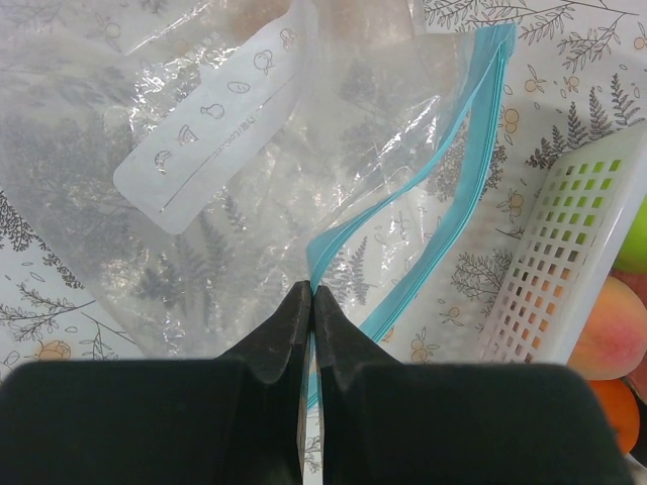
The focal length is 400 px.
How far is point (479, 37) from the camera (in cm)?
25.7
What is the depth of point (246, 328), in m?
0.272
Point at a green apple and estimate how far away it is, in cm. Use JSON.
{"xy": [632, 257], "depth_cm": 22.8}
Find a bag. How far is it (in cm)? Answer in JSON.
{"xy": [192, 152], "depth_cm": 24.3}
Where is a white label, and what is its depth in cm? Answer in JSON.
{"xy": [241, 103], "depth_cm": 24.1}
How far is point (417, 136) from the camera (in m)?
0.265
